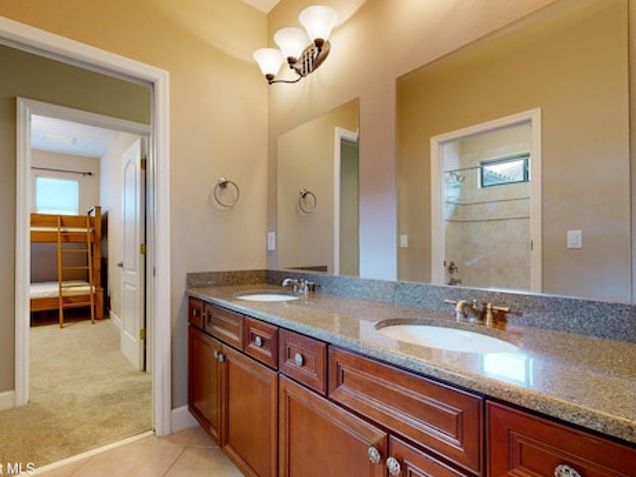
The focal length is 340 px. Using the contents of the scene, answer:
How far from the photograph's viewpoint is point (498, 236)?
1.28m

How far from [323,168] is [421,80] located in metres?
0.75

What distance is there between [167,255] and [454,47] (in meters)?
1.83

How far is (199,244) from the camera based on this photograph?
85.5 inches

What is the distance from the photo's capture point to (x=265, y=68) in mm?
2176

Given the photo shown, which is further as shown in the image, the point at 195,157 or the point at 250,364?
the point at 195,157

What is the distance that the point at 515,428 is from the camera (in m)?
0.65

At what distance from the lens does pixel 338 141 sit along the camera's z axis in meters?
1.96

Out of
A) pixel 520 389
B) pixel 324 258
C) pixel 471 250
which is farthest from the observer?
pixel 324 258

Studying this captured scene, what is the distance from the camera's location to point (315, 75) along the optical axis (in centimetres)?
212

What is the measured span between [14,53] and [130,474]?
2923mm

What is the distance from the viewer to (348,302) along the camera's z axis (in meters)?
1.65

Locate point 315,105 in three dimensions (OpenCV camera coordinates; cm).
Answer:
(-2, -83, 211)

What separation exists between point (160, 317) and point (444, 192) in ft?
5.63

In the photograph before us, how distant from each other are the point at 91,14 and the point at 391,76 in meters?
1.60

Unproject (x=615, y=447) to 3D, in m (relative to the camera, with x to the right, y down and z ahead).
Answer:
(0.48, 0.34, 0.54)

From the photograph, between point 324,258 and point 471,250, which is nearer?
point 471,250

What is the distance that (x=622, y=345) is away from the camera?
2.99ft

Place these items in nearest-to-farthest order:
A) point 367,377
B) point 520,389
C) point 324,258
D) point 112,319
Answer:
1. point 520,389
2. point 367,377
3. point 324,258
4. point 112,319

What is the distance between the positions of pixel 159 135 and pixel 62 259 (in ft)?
15.9

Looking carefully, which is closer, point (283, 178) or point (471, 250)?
point (471, 250)

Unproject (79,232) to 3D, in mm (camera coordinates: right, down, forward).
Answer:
(-3762, -97, 5331)

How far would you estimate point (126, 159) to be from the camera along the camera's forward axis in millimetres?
3385
